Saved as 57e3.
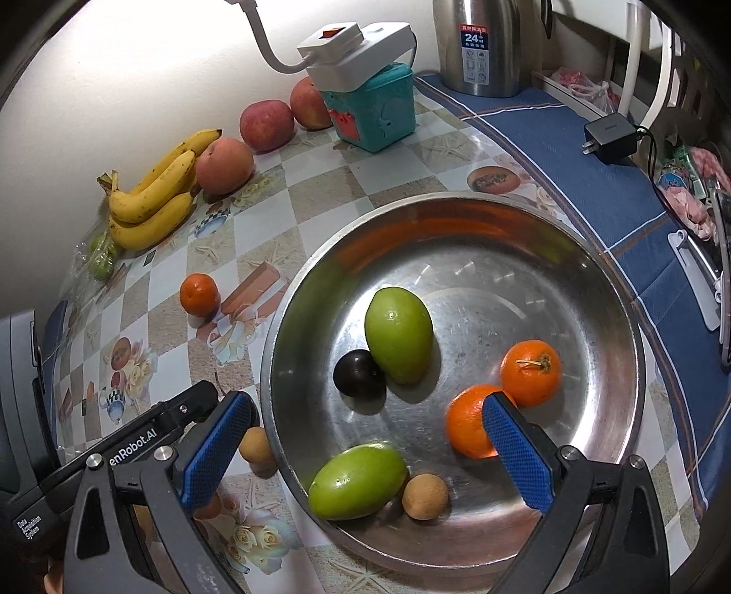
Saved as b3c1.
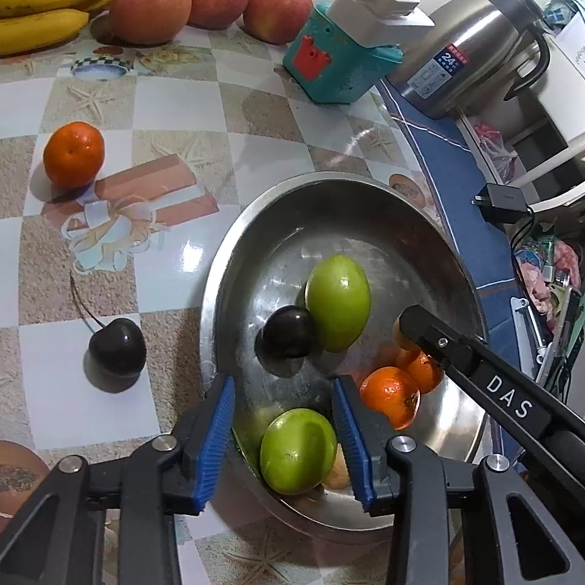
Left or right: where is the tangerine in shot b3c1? Left.
